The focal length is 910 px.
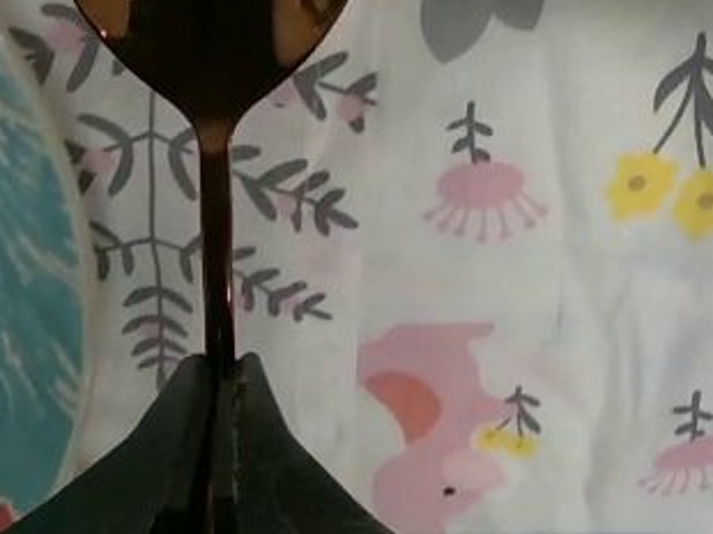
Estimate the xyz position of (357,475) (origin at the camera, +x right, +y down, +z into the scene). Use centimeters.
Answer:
(0.0, 5.0, 22.2)

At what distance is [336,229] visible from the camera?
19.8 centimetres

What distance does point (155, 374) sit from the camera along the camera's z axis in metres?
0.213

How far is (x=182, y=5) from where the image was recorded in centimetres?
11.6

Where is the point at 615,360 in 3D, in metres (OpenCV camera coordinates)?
(0.056, 0.020, 0.207)

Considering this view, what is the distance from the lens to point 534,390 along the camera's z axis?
0.211 metres

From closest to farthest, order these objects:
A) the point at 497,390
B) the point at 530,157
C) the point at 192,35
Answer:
1. the point at 192,35
2. the point at 530,157
3. the point at 497,390

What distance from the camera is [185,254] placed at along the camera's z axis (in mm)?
200

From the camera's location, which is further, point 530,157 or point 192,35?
point 530,157

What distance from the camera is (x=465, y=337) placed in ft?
0.678

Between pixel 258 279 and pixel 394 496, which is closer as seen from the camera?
pixel 258 279

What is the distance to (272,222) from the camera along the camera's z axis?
197mm

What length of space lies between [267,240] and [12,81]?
0.063 meters

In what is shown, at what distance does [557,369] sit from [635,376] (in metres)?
0.017

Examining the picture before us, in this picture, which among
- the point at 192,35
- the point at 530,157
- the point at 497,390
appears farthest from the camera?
the point at 497,390

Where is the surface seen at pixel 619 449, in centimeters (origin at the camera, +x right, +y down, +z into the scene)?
(5.9, 4.2, 21.6)

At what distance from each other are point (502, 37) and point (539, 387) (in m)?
0.079

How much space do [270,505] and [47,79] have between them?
13.3 cm

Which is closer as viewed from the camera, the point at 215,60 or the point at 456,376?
the point at 215,60

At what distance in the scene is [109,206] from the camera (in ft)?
0.645

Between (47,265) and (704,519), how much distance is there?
6.35 inches

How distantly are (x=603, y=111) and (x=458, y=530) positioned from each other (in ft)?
0.347

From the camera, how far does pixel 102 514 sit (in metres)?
0.081
